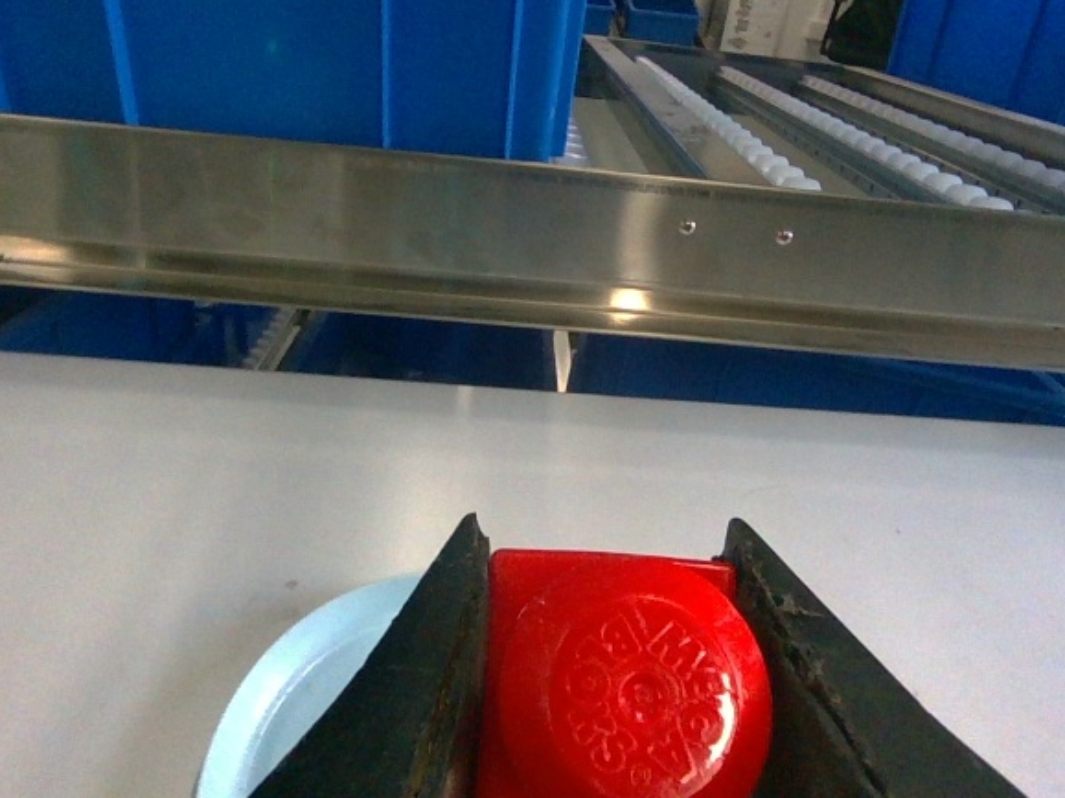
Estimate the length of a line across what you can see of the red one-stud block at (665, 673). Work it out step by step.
True span ≈ 2.9 cm
Endpoints: (486, 673), (766, 673)
Apparent span = 766 − 486 = 280 px
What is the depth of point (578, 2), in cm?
37.0
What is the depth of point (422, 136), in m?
0.39
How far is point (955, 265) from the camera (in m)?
0.44
